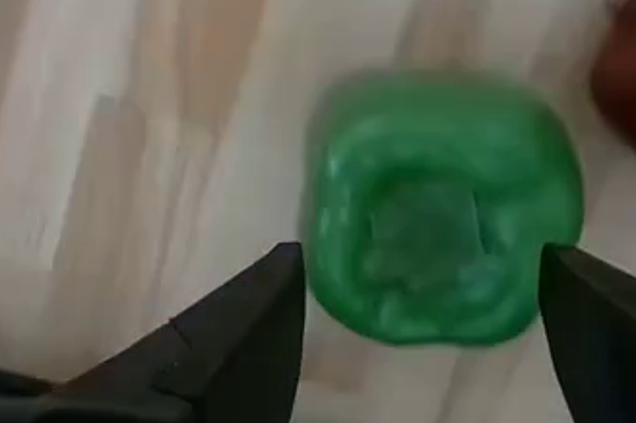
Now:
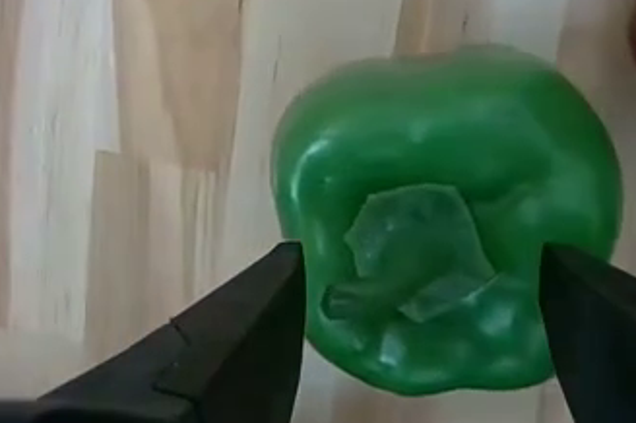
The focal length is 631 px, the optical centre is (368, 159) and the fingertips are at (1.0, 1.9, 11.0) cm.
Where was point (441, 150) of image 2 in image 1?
[458, 155]
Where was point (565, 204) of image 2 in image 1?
[546, 208]
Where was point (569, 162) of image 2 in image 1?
[551, 176]
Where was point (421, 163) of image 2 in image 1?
[441, 163]
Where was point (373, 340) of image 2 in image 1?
[375, 300]
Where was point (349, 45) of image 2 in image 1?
[359, 40]
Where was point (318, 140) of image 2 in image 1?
[359, 132]
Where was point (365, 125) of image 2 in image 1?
[399, 127]
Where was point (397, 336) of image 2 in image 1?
[396, 298]
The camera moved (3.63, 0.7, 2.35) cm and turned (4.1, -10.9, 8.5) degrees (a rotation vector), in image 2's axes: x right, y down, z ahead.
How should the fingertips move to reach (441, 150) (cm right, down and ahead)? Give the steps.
Same point in image 1: (458, 155)
Lens distortion: small
Corrected for the turn = (458, 155) rotated by (-4.1, 10.9, -8.5) degrees = (587, 178)
Shift in x = 587 − 441 = 146 px
Pixels from centre = 587 − 368 = 219 px
Depth = (focal length × move right − pixels from centre × move ahead) ÷ shift = (631 × 3.63 − 219 × 2.35) ÷ 146 = (2290.53 − 514.65) ÷ 146 = 1775.88 ÷ 146 = 12.2 cm
Right of the camera = (x − centre x) × depth ÷ focal length = (441 − 368) × 12.2 ÷ 631 = 1.4 cm
Down from the camera = (y − centre y) × depth ÷ focal length = (150 − 159) × 12.2 ÷ 631 = -0.2 cm
Offset = (right, down, depth) − fingertips = (1.4, -0.2, 12.2) − (1.0, 1.9, 11.0) = (0.4, -2.1, 1.2) cm
If I closed now, would that point be between the fingertips? no
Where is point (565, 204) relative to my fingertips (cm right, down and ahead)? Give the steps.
Same point in image 1: (546, 208)
Lens distortion: small
Corrected for the turn = (546, 208) rotated by (-4.1, 10.9, -8.5) degrees = (696, 221)
Shift in x = 696 − 565 = 131 px
Pixels from centre = 696 − 368 = 328 px
Depth = (focal length × move right − pixels from centre × move ahead) ÷ shift = (631 × 3.63 − 328 × 2.35) ÷ 131 = (2290.53 − 770.8) ÷ 131 = 1519.73 ÷ 131 = 11.6 cm
Right of the camera = (x − centre x) × depth ÷ focal length = (565 − 368) × 11.6 ÷ 631 = 3.6 cm
Down from the camera = (y − centre y) × depth ÷ focal length = (204 − 159) × 11.6 ÷ 631 = 0.8 cm
Offset = (right, down, depth) − fingertips = (3.6, 0.8, 11.6) − (1.0, 1.9, 11.0) = (2.6, -1.1, 0.6) cm
If I closed now, would that point be between the fingertips? maybe
